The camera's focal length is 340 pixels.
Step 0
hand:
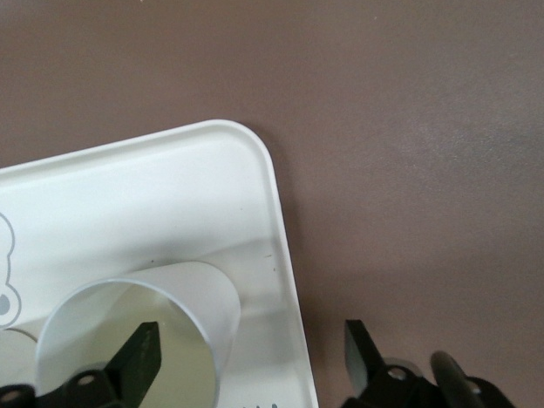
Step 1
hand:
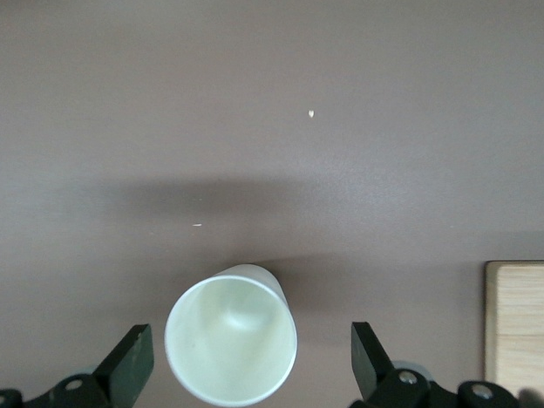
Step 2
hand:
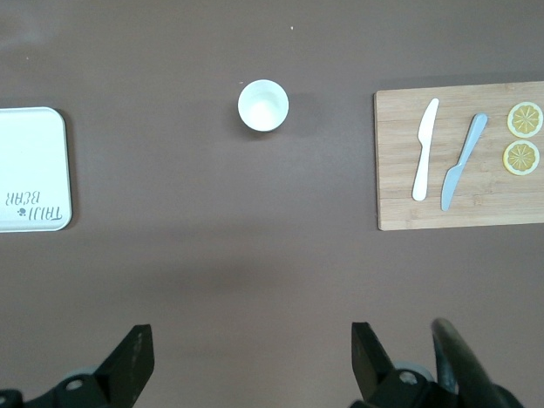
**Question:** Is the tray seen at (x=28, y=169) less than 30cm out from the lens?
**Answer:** Nope

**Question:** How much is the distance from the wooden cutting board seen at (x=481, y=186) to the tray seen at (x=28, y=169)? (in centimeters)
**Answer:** 80.1cm

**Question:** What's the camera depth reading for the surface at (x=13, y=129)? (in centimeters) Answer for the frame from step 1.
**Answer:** 27.9cm

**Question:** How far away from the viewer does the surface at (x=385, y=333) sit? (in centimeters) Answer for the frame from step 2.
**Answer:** 60.6cm

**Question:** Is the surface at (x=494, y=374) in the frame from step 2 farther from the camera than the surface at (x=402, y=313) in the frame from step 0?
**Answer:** Yep

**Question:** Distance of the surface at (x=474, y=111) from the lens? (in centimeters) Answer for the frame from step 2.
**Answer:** 56.3cm

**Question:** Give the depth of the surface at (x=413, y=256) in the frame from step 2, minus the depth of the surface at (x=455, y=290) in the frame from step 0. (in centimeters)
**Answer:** 40.1cm

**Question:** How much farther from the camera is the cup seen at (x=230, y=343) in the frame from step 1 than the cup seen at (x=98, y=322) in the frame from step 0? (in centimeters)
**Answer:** 7.3cm

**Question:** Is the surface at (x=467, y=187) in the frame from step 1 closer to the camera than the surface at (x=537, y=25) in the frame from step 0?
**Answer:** Nope

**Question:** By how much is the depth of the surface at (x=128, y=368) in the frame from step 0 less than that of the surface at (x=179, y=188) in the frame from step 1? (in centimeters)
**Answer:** 15.4cm

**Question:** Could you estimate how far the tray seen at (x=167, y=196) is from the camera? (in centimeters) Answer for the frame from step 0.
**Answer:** 21.0cm

